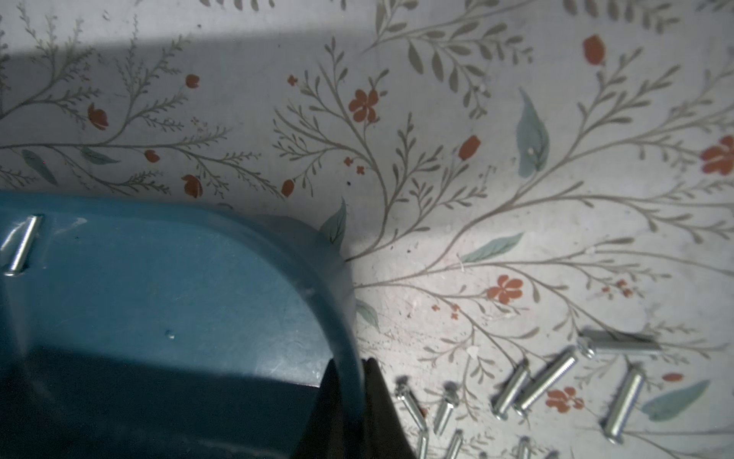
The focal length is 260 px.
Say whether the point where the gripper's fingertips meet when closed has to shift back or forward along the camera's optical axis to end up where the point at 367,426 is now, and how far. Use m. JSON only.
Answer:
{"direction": "back", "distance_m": 0.023}

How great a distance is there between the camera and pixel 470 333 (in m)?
0.141

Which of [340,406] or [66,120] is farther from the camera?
[66,120]

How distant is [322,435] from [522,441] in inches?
6.58

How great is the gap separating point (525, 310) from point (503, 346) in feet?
0.077

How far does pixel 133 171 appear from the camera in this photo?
14.2 cm

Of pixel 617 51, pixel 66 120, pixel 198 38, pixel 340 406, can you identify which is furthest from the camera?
pixel 66 120

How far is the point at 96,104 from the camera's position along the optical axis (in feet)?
0.435

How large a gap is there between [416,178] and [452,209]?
22mm

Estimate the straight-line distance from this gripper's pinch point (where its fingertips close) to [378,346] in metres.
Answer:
0.062

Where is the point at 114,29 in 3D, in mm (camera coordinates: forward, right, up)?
(120, -113, 85)

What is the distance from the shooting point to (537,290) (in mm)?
127

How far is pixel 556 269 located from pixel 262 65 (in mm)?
163

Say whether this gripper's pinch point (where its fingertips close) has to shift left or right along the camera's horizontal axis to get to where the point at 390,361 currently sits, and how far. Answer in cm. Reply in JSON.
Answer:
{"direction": "right", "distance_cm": 2.0}

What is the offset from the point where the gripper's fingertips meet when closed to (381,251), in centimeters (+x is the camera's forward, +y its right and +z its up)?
(3.8, 1.3, 3.8)

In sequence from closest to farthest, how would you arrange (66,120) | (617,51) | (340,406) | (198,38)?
(340,406) < (617,51) < (198,38) < (66,120)

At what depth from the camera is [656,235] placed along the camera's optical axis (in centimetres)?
11.1

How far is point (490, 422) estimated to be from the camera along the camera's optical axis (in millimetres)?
158

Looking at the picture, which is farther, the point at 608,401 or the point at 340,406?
the point at 608,401

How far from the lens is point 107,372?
0.185 meters

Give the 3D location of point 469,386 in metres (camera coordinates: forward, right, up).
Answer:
(0.152, 0.067, -0.089)

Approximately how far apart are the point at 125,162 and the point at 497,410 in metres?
0.250

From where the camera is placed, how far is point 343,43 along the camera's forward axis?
4.23 inches

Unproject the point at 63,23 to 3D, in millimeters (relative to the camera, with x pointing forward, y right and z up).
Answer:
(122, -139, 90)

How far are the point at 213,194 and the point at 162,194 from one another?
3.2 centimetres

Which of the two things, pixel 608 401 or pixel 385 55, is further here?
pixel 608 401

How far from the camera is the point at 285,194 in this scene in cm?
13.2
